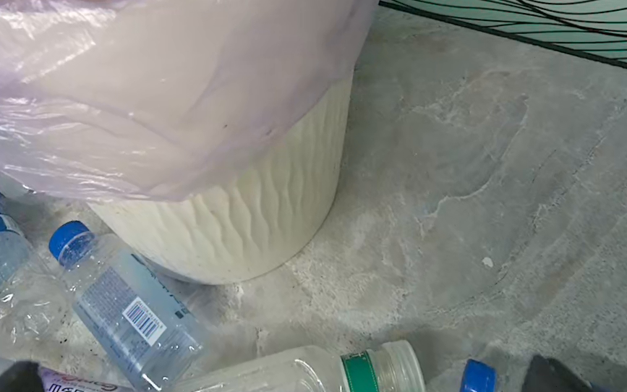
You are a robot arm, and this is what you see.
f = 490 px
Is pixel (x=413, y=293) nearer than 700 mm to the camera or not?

Yes.

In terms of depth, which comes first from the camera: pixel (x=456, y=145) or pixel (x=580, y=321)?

Pixel (x=580, y=321).

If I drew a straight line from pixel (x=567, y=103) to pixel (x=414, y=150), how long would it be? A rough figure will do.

~163 mm.

